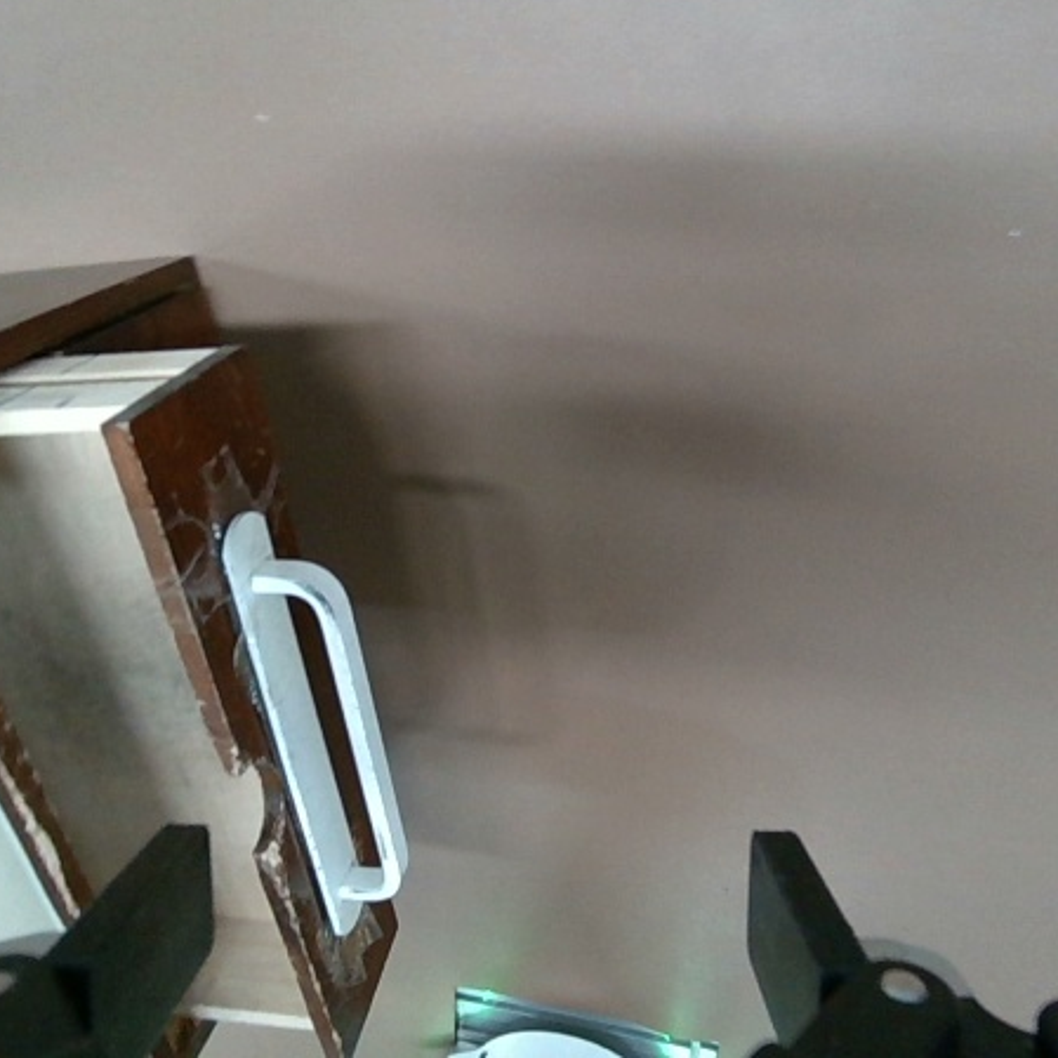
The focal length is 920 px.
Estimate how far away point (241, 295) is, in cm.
46.2
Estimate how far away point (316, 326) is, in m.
0.461
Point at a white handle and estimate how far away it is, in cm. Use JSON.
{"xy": [347, 882], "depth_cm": 40.2}
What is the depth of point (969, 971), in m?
0.577
